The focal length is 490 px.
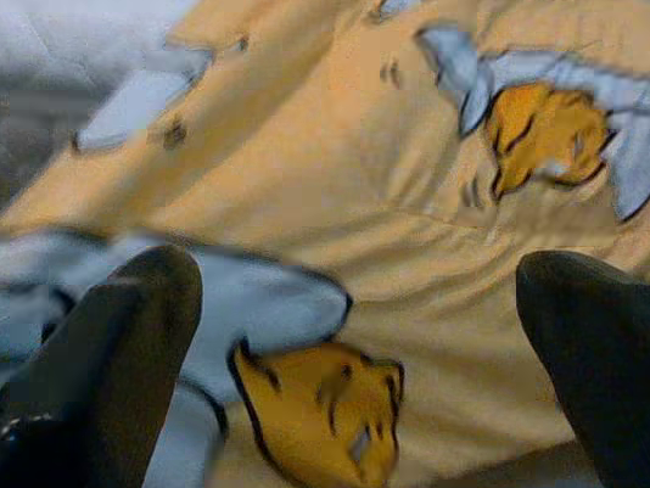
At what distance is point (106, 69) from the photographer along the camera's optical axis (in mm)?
540

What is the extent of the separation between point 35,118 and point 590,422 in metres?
0.646

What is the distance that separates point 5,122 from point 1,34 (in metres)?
0.100

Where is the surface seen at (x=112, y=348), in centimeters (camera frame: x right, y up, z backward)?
(-2.9, -1.4, -6.7)

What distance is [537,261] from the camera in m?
0.102

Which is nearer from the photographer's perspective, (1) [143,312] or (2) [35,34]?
(1) [143,312]

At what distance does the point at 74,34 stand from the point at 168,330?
59.2 centimetres

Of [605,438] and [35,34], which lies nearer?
[605,438]

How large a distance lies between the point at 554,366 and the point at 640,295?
0.078 feet

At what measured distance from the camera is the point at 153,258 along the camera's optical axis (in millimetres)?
95

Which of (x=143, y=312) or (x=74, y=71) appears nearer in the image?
(x=143, y=312)

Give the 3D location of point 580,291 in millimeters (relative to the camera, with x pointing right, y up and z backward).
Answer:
(43, -8, -83)

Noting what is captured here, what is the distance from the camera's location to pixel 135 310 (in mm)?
73

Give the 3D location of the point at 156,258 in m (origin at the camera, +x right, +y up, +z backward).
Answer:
(-0.033, -0.003, -0.095)

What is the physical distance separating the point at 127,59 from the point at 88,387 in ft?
1.847

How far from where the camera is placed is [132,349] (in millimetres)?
70

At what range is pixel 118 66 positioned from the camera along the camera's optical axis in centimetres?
53.9

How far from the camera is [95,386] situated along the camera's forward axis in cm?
6.2

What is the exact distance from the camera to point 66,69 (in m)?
0.543

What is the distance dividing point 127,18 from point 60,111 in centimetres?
13.4

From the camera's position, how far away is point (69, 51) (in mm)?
544
